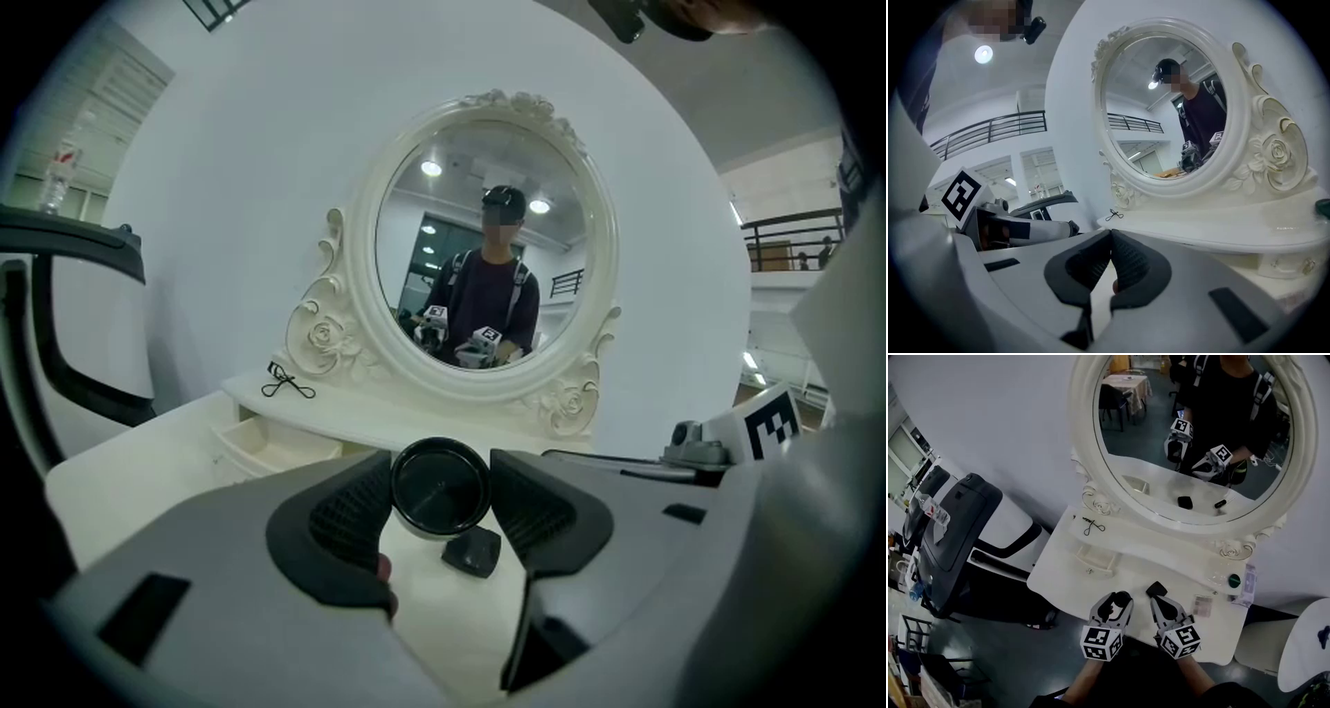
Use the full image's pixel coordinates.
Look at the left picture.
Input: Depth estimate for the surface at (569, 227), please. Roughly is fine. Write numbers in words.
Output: Three hundred ninety-eight millimetres
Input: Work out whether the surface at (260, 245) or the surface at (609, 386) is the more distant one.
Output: The surface at (609, 386)
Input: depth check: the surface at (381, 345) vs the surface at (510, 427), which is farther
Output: The surface at (510, 427)
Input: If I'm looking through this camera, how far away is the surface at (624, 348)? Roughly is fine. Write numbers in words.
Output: Four hundred nine millimetres
